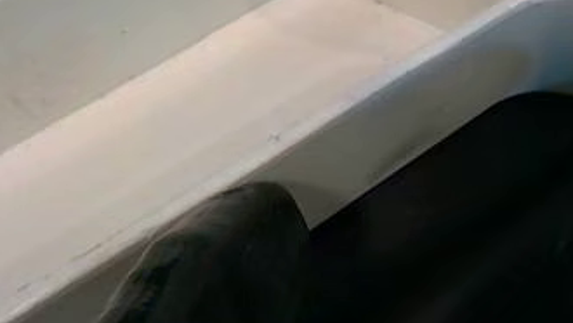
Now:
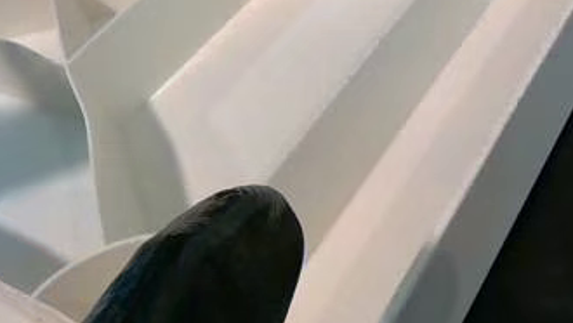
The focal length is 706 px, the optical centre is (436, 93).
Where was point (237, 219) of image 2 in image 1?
on the gripper
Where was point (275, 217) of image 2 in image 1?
on the gripper
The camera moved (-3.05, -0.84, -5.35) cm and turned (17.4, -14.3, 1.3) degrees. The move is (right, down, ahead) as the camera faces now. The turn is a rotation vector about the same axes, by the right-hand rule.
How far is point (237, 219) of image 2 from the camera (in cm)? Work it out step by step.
Same point in image 1: it moves with the camera, so can't triangulate
Estimated depth ≈ 8.7 cm
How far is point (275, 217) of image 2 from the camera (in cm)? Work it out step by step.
Same point in image 1: it moves with the camera, so can't triangulate
Estimated depth ≈ 9.6 cm
